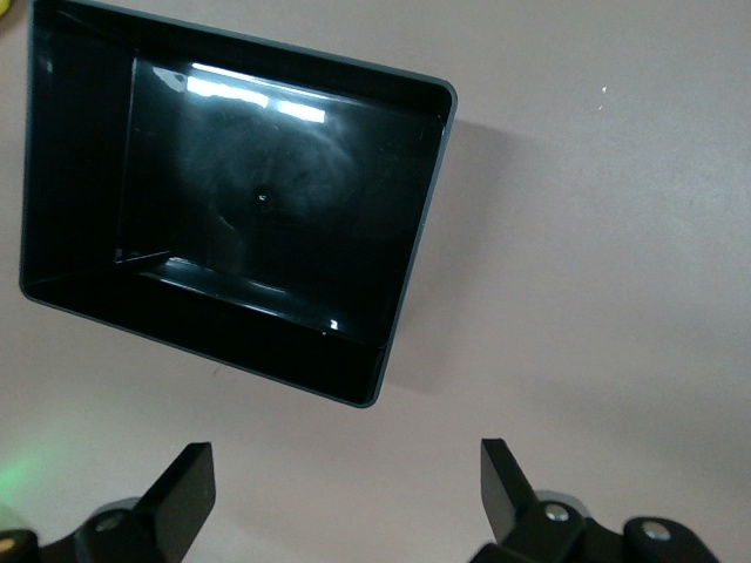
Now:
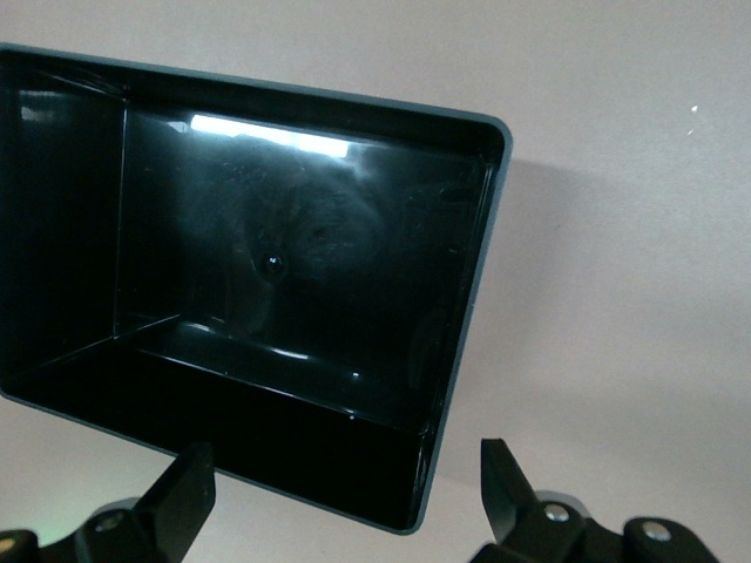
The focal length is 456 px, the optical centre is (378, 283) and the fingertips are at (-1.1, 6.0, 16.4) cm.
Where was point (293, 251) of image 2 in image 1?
[281, 190]
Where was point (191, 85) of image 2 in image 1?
[197, 38]
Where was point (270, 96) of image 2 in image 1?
[266, 53]
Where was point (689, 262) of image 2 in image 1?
[595, 210]
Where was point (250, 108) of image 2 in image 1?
[248, 63]
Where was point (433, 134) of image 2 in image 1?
[400, 95]
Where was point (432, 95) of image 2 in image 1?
[402, 63]
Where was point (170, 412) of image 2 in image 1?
[170, 318]
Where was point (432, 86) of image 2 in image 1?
[403, 56]
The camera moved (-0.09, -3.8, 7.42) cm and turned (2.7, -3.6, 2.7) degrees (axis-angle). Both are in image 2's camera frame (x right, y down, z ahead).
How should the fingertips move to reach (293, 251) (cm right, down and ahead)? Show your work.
Match in image 1: (281, 190)
Lens distortion: small
With the camera's turn undone = (281, 190) rotated by (-2.7, 3.6, -2.7) degrees = (308, 217)
Parallax in y = 217 - 251 = -34 px
Pixels from centre = 217 - 283 = -66 px
Depth = (focal length * move down - pixels from centre * move ahead) / parallax = (456 * (-3.8) - (-66) * 7.42) / (-34) = (-1732.8 - (-489.72)) / (-34) = -1243.08 / (-34) = 36.6 cm
Right of the camera = (x - centre x) * depth / focal length = (293 - 378) * 36.6 / 456 = -6.8 cm
Down from the camera = (y - centre y) * depth / focal length = (251 - 283) * 36.6 / 456 = -2.6 cm
Offset = (right, down, depth) - fingertips = (-6.8, -2.6, 36.6) - (-1.1, 6.0, 16.4) = (-5.7, -8.6, 20.2) cm
Would closing now pinch that exact spot? no
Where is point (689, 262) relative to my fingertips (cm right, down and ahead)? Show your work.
Match in image 1: (595, 210)
Lens distortion: small
With the camera's turn undone = (595, 210) rotated by (-2.7, 3.6, -2.7) degrees = (626, 219)
Parallax in x = 626 - 689 = -63 px
Pixels from centre = 626 - 378 = 248 px
Depth = (focal length * move right - pixels from centre * move ahead) / parallax = (456 * (-0.09) - 248 * 7.42) / (-63) = (-41.04 - 1840.16) / (-63) = -1881.2 / (-63) = 29.9 cm
Right of the camera: about 20.7 cm
Down from the camera: about -1.4 cm
Offset = (right, down, depth) - fingertips = (20.7, -1.4, 29.9) - (-1.1, 6.0, 16.4) = (21.8, -7.4, 13.5) cm
Would closing now pinch that exact spot? no
